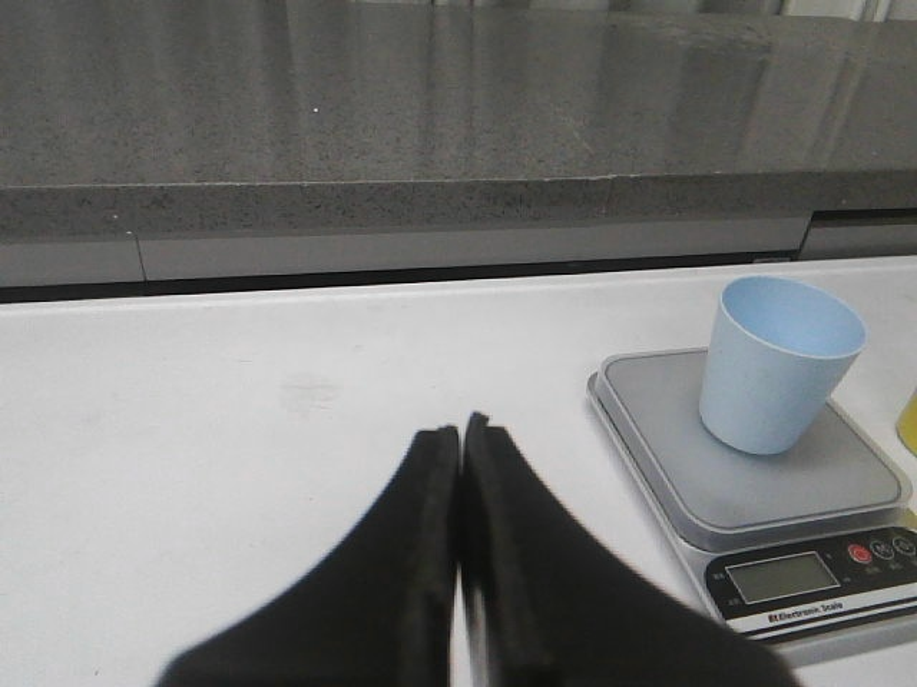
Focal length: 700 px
Q1. Where, right or left, would the cup be in a top-bottom flipped copy of the picture?
A1. right

Q2. To retreat from the cup, should a gripper at the image's centre head left or right in the picture?
A2. left

